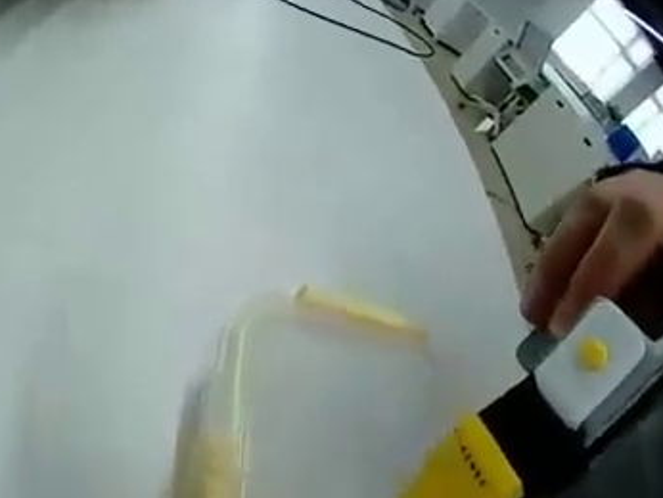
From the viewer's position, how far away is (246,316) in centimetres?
21.5

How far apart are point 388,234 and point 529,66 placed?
9.747 ft

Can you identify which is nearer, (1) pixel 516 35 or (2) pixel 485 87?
(1) pixel 516 35

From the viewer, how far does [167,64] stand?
0.320 m

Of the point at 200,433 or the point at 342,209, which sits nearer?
the point at 200,433

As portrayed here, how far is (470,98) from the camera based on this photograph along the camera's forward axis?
3.137 metres

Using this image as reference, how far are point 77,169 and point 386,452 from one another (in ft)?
0.837

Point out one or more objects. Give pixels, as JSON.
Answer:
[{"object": "clear plastic container", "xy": [315, 445]}]

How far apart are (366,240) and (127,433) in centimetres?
20.9

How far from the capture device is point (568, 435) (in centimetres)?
8.5

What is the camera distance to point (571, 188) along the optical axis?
205.7 cm

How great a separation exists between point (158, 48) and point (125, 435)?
0.340m

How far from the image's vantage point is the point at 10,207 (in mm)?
179

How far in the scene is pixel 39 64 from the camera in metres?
0.255

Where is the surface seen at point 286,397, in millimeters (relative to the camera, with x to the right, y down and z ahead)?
(-23, 77, 200)

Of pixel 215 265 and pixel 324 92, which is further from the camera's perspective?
pixel 324 92

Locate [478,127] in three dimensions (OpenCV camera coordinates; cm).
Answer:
(114.0, -98.8, 292.9)

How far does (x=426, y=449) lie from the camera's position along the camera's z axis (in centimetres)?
22.6
